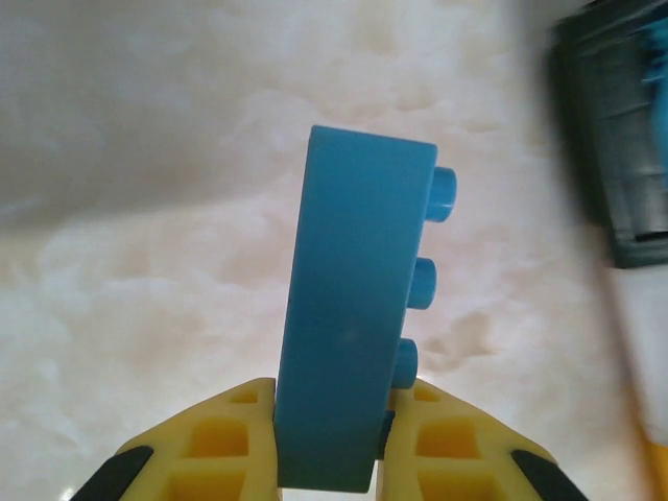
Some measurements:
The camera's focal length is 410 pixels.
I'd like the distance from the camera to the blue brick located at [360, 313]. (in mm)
roughly 67 mm
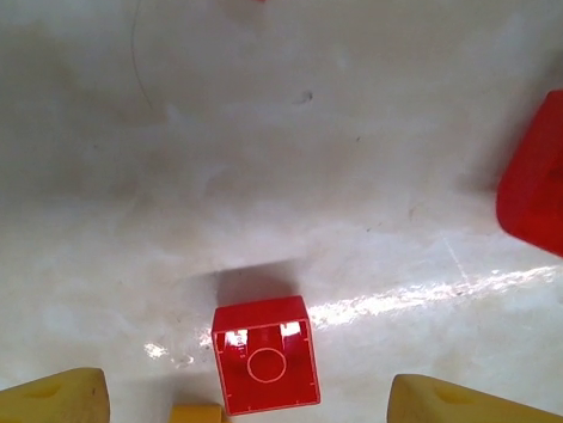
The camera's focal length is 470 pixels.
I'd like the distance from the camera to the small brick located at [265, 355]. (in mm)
roughly 153 mm
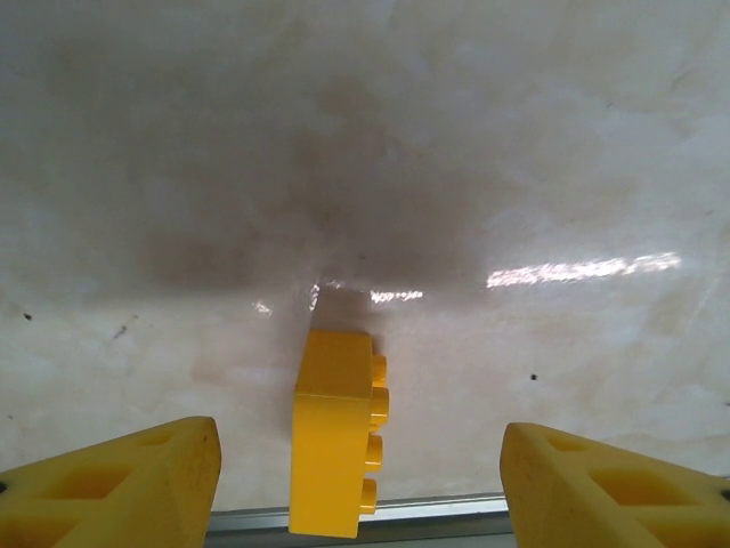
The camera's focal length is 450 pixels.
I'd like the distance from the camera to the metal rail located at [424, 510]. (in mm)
roughly 161 mm
